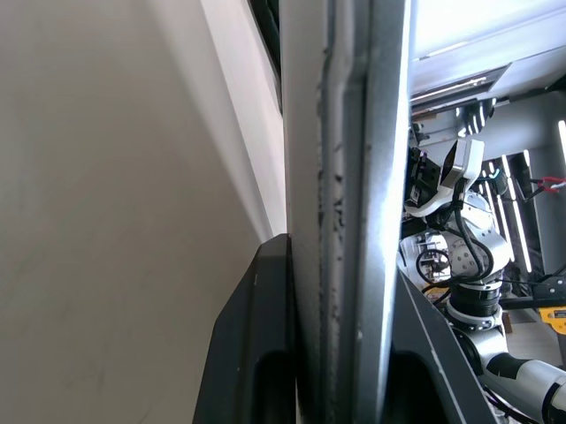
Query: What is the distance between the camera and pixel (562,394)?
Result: 398 millimeters.
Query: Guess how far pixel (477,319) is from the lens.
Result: 468 millimeters.
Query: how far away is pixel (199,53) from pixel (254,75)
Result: 103 millimeters.
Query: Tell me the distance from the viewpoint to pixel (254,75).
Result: 315 millimeters.
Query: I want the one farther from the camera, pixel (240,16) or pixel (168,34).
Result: Pixel (240,16).
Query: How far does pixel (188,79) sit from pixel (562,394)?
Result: 518 millimeters.
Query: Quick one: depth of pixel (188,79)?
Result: 196 millimeters.
